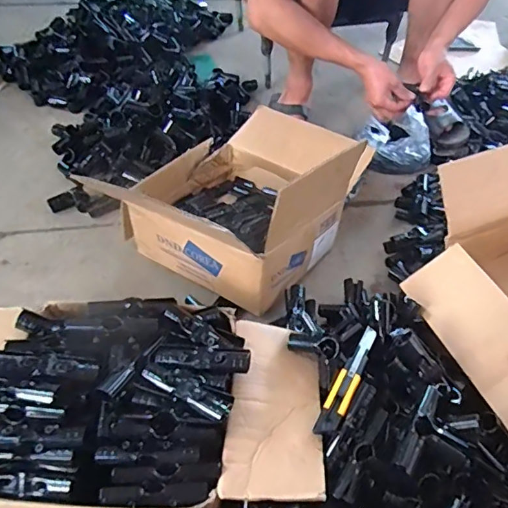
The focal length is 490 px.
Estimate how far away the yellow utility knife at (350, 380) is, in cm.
72.8
